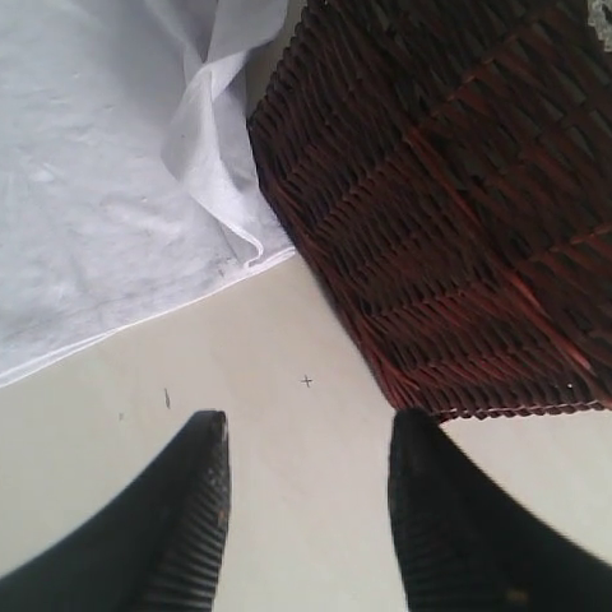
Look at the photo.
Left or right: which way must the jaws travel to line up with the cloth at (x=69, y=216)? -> left
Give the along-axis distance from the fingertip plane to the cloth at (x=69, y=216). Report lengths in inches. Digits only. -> 13.0
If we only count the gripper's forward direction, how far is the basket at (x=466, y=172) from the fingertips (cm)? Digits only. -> 20.5
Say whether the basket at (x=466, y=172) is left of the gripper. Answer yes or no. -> No.
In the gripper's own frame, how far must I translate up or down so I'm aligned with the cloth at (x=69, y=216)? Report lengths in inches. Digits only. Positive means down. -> 1.5
